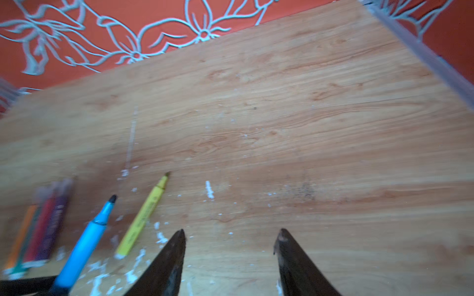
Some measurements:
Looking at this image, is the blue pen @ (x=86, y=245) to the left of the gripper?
yes
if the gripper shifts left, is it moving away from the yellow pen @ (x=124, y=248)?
no
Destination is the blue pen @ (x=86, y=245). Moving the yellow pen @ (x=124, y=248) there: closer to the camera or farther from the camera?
closer
